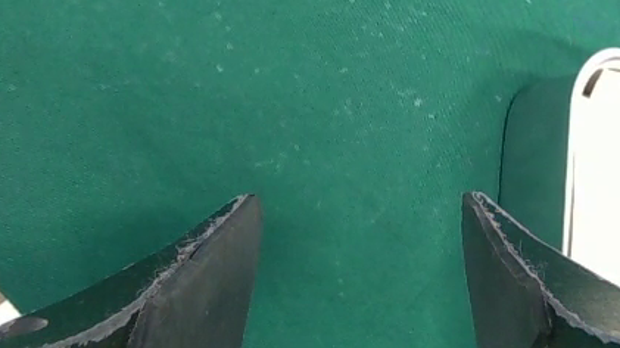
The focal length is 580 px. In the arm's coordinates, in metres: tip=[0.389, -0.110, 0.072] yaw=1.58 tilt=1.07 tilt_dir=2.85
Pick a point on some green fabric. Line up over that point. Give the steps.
Green fabric: at (167, 25)
Going straight down, the gripper lands at: (286, 200)
Error right in the image ≈ -0.042 m
Error up in the image ≈ 0.055 m
Image right, in the arm's axes = (cos(yaw), sin(yaw)) = (cos(1.58), sin(1.58)) = (-0.009, 1.000)
Image up, in the arm's axes = (-sin(yaw), cos(yaw)) = (-1.000, -0.009)
Move = error right × image right + error up × image up = -0.042 × (-0.009, 1.000) + 0.055 × (-1.000, -0.009) = (-0.055, -0.042) m
Goal = tip + move = (0.389, -0.110) + (-0.055, -0.042) = (0.334, -0.152) m
Length of the move = √((-0.055)² + (-0.042)²) = 0.069 m
Lined up before the move (within 0.02 m)? 0.069 ≥ 0.02, so no
